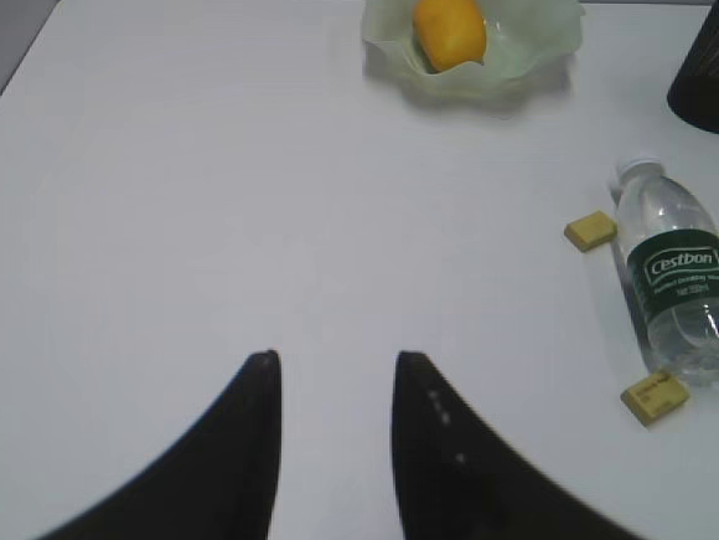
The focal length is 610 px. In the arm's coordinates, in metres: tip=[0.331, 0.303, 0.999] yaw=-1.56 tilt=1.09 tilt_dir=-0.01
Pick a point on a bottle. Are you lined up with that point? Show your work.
Bottle: at (670, 286)
Going straight down, the gripper lands: below the picture
Gap right in the picture ≈ 0.215 m
Gap up in the picture ≈ 0.169 m
Picture right, in the arm's axes = (cos(yaw), sin(yaw)) = (cos(-1.56), sin(-1.56)) = (0.011, -1.000)
Picture up, in the arm's axes = (-sin(yaw), cos(yaw)) = (1.000, 0.011)
Move = gap right · picture right + gap up · picture up = 0.215 · (0.011, -1.000) + 0.169 · (1.000, 0.011) = (0.171, -0.213) m
Target = tip + move = (0.331, 0.303) + (0.171, -0.213) = (0.502, 0.090) m
Length of the move = √(0.171² + (-0.213)²) = 0.273 m
Lined up (within 0.02 m)? 0.273 ≥ 0.02, so no
